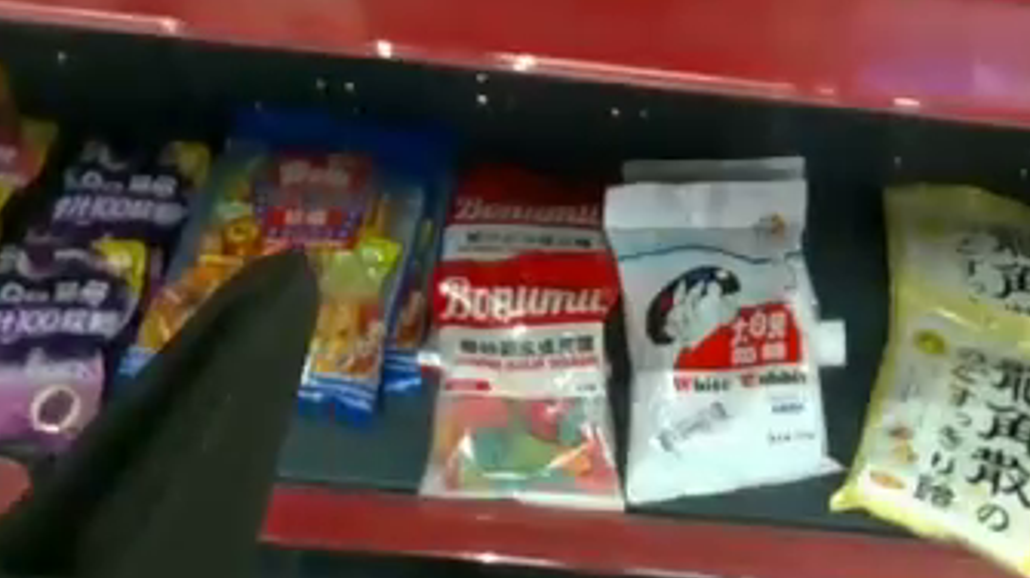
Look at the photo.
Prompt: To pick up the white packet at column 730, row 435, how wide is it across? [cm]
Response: 12 cm

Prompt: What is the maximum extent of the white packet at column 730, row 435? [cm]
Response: 21 cm

